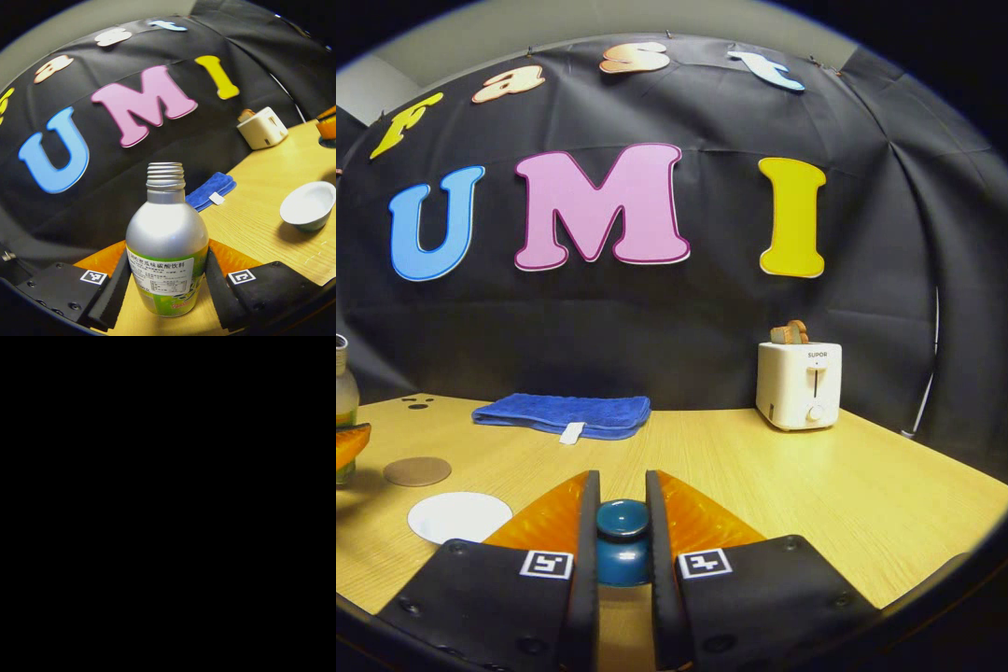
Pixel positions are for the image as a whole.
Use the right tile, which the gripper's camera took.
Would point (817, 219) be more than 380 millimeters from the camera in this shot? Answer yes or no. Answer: yes
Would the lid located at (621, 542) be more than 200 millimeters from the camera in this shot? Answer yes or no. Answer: no
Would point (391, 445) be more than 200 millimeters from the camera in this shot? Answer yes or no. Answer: yes
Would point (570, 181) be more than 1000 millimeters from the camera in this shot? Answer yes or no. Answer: no
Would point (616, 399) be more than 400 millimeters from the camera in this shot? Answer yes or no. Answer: yes
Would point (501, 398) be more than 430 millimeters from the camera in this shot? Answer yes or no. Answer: yes
